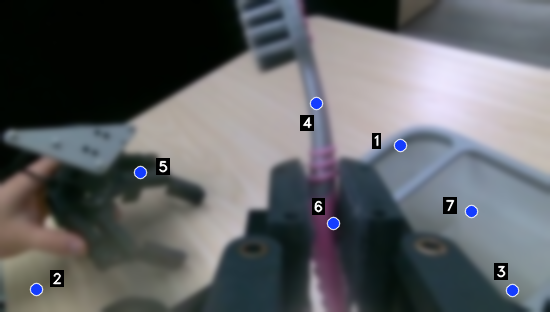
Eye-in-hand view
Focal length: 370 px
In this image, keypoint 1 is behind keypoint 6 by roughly 5.2 inches.
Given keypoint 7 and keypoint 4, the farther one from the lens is keypoint 7.
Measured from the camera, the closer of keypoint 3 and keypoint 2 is keypoint 3.
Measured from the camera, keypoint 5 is 14.7 inches away.
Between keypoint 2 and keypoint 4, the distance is 16.3 inches.
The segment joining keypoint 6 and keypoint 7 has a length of 7.3 inches.
